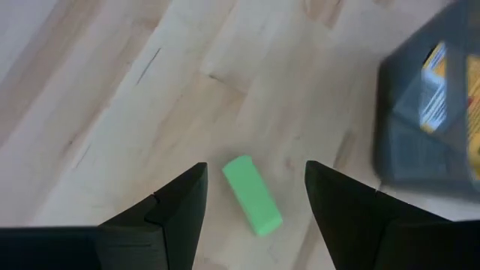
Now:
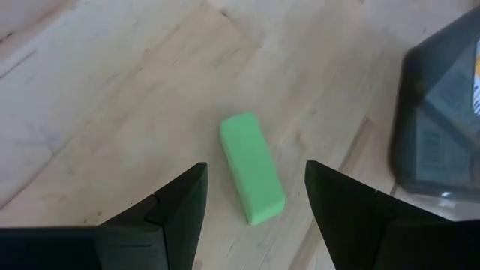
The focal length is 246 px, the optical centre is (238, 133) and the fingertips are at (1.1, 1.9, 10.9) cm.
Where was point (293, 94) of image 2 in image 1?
[279, 127]
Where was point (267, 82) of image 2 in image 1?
[256, 122]
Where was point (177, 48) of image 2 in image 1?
[182, 114]
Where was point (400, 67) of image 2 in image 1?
[376, 76]
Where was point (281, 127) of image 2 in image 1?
[272, 158]
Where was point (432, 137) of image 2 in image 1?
[407, 140]
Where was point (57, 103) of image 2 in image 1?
[112, 175]
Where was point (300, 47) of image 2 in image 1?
[280, 84]
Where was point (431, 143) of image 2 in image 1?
[407, 145]
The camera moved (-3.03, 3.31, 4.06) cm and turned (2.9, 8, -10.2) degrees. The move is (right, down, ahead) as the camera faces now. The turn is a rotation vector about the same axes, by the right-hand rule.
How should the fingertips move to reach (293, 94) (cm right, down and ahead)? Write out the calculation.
In image 1: (279, 127)
Lens distortion: small
With the camera's turn undone = (279, 127) rotated by (-2.9, -8, 10.2) degrees = (244, 144)
Parallax in y = 144 - 94 = 50 px
Pixels from centre = 144 - 133 = 11 px
Depth = (focal length · move down - pixels from centre · move ahead) / parallax = (246 · 3.31 - 11 · 4.06) / 50 = (814.26 - 44.66) / 50 = 769.6 / 50 = 15.4 cm
Right of the camera = (x - centre x) · depth / focal length = (293 - 238) · 15.4 / 246 = 3.4 cm
Down from the camera = (y - centre y) · depth / focal length = (94 - 133) · 15.4 / 246 = -2.4 cm
From the fingertips = (right, down, depth) - fingertips = (3.4, -2.4, 15.4) - (1.1, 1.9, 10.9) = (2.3, -4.3, 4.5) cm
Would closing now pinch that exact spot? no
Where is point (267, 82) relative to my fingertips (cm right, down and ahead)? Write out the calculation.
In image 1: (256, 122)
Lens distortion: small
With the camera's turn undone = (256, 122) rotated by (-2.9, -8, 10.2) degrees = (222, 135)
Parallax in y = 135 - 82 = 53 px
Pixels from centre = 135 - 133 = 2 px
Depth = (focal length · move down - pixels from centre · move ahead) / parallax = (246 · 3.31 - 2 · 4.06) / 53 = (814.26 - 8.12) / 53 = 806.14 / 53 = 15.2 cm
Right of the camera = (x - centre x) · depth / focal length = (267 - 238) · 15.2 / 246 = 1.8 cm
Down from the camera = (y - centre y) · depth / focal length = (82 - 133) · 15.2 / 246 = -3.2 cm
From the fingertips = (right, down, depth) - fingertips = (1.8, -3.2, 15.2) - (1.1, 1.9, 10.9) = (0.7, -5.1, 4.3) cm
Would closing now pinch that exact spot? no
